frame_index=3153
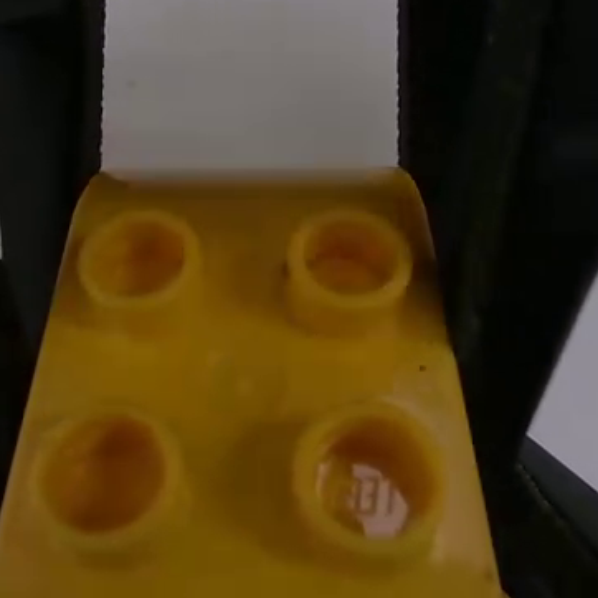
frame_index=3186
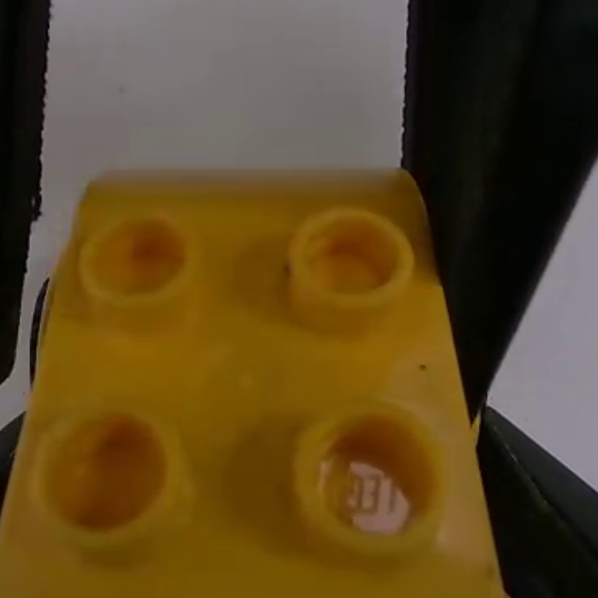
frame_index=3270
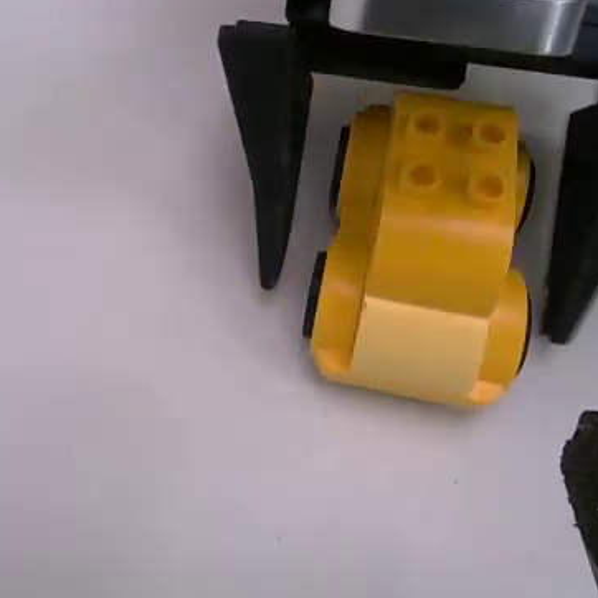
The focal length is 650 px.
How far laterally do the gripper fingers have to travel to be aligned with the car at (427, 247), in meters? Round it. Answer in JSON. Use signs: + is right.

{"right_m": 0.04}

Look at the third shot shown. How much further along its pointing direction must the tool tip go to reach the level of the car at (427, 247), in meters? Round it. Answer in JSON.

{"result_m": 0.07}

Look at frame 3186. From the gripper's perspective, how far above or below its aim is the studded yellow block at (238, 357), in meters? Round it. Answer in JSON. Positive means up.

{"up_m": 0.03}

